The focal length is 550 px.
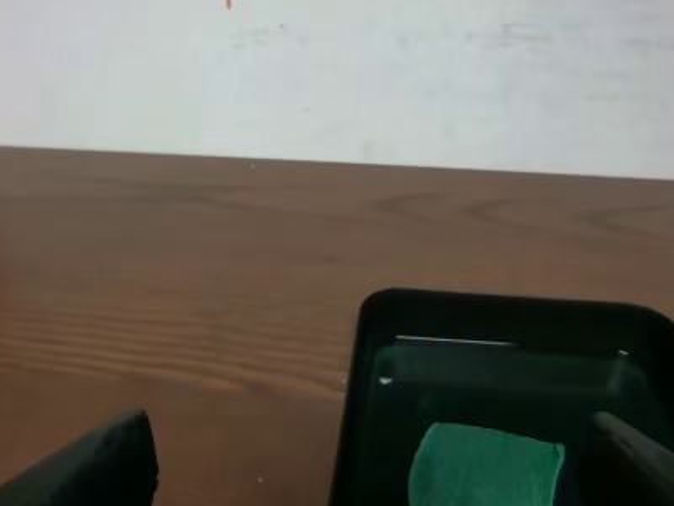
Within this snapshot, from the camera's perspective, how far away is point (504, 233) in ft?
1.587

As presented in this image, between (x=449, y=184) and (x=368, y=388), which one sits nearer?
(x=368, y=388)

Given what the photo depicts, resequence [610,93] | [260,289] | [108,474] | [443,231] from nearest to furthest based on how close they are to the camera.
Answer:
[108,474] < [260,289] < [443,231] < [610,93]

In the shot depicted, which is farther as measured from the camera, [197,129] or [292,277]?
[197,129]

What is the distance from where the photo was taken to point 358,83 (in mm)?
571

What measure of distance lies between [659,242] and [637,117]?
159 mm

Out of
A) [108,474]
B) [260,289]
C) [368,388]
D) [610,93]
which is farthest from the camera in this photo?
[610,93]

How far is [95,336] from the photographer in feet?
1.226

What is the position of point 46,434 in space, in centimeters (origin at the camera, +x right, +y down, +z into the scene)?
(-15.7, 9.8, 30.4)

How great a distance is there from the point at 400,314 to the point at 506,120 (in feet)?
1.049

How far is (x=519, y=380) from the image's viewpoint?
1.075 feet

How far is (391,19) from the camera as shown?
53.2cm

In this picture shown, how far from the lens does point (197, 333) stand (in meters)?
0.375

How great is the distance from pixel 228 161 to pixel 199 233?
0.540ft

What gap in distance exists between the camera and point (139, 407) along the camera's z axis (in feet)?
1.052

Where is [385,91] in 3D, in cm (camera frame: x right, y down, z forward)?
(5.1, -16.9, 57.3)

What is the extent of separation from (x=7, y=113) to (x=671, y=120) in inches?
29.02

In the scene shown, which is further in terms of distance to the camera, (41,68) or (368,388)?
(41,68)

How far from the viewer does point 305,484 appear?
27.5 centimetres

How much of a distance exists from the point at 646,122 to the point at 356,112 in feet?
1.002

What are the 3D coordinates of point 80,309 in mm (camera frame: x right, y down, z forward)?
(-183, 40, 399)

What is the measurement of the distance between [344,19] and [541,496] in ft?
1.518

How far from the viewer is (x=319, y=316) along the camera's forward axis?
0.389 metres
